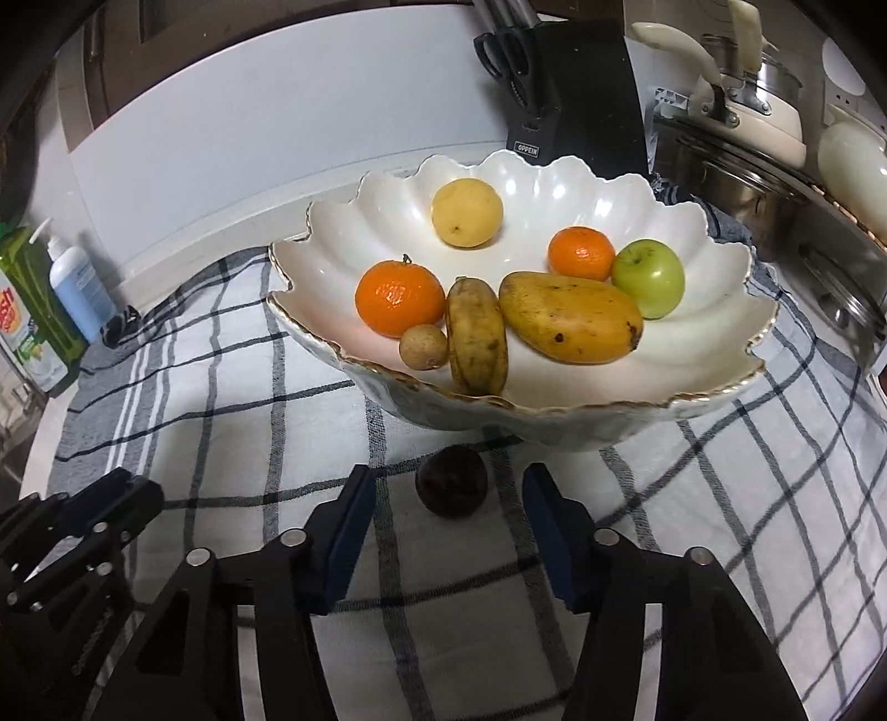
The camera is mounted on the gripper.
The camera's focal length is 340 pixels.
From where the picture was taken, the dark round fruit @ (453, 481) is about 13 cm away.
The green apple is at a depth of 17 cm.
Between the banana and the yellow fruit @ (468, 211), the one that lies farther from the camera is the yellow fruit.
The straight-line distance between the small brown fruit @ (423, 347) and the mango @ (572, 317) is 7 cm.
